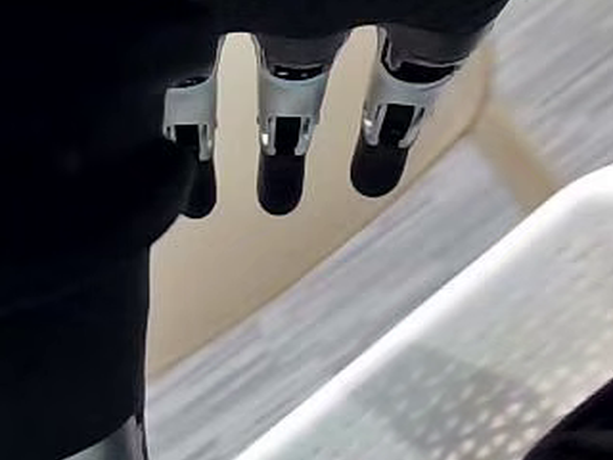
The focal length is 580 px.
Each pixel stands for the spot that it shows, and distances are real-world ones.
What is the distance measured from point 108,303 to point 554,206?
0.746ft

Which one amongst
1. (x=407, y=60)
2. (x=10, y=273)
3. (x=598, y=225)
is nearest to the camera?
(x=10, y=273)

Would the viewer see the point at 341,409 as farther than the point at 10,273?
Yes

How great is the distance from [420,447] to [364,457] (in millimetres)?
25

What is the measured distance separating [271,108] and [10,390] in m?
0.113

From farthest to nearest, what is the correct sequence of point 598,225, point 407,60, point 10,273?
1. point 598,225
2. point 407,60
3. point 10,273

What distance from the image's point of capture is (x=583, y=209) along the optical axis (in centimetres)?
24.2

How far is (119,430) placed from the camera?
0.073 meters

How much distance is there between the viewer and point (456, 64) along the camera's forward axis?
12.7 centimetres

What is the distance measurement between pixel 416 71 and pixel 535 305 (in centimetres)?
16.2

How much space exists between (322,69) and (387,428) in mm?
173

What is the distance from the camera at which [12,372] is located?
0.185 feet

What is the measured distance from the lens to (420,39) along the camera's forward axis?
4.40 inches

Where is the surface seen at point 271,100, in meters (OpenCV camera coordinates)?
(-0.009, -0.032, 0.154)

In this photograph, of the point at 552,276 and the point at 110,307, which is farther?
the point at 552,276

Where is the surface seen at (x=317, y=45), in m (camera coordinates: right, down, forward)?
(0.001, -0.034, 0.116)

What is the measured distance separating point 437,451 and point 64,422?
0.743 ft

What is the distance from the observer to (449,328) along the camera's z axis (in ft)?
0.865

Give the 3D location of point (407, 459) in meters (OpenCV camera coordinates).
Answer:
(0.046, 0.102, 0.256)

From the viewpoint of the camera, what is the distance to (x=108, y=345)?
0.210 feet

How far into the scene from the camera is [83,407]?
0.213ft

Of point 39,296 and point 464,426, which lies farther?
point 464,426

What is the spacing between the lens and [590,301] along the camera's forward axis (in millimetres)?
254
